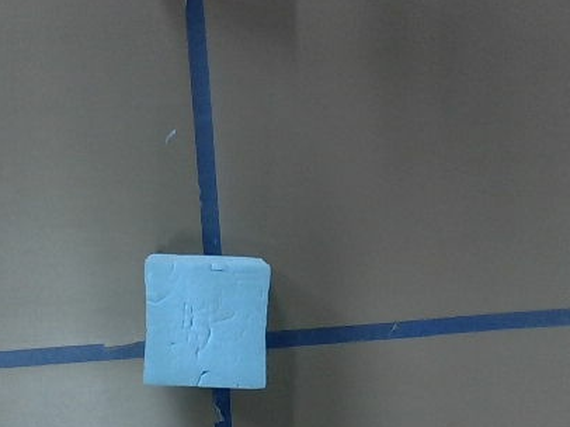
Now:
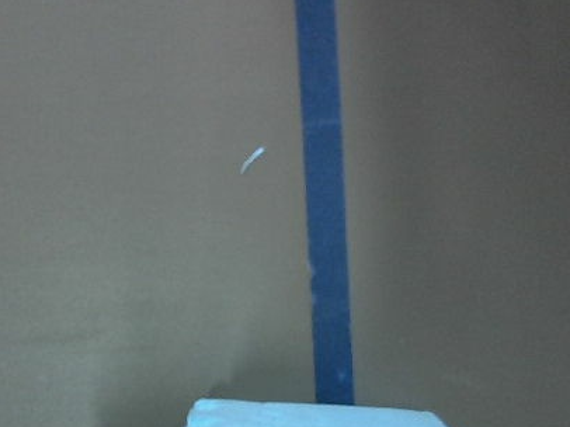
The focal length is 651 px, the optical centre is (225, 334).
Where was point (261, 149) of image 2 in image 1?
[174, 130]
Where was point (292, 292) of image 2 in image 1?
[191, 200]
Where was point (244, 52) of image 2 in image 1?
[165, 83]
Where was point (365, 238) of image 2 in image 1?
[225, 174]
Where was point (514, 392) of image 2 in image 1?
[296, 247]
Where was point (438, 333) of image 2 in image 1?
[260, 219]
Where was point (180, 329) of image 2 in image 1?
[137, 219]
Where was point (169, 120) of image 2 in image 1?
[129, 116]
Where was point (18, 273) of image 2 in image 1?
[57, 192]
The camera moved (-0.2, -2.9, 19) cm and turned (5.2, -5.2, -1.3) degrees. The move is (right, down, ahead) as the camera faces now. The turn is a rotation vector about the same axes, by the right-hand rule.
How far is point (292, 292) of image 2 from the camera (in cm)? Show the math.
Match in image 1: (191, 200)
Lens distortion: small
With the camera's turn undone = (191, 200) rotated by (-5.2, 5.2, 1.3) degrees = (253, 261)
Shift in x = 253 - 292 = -39 px
Pixels from centre = 253 - 225 = 28 px
Depth = (focal length * move right - pixels from centre * move ahead) / shift = (651 * (-0.2) - 28 * 19) / (-39) = (-130.2 - 532) / (-39) = -662.2 / (-39) = 17.0 cm
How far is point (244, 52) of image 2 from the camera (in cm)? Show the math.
Match in image 1: (165, 83)
Lens distortion: small
With the camera's turn undone = (165, 83) rotated by (-5.2, 5.2, 1.3) degrees = (230, 149)
Shift in y = 149 - 52 = 97 px
Pixels from centre = 149 - 334 = -185 px
Depth = (focal length * move down - pixels from centre * move ahead) / shift = (651 * (-2.9) - (-185) * 19) / 97 = (-1887.9 - (-3515)) / 97 = 1627.1 / 97 = 16.8 cm
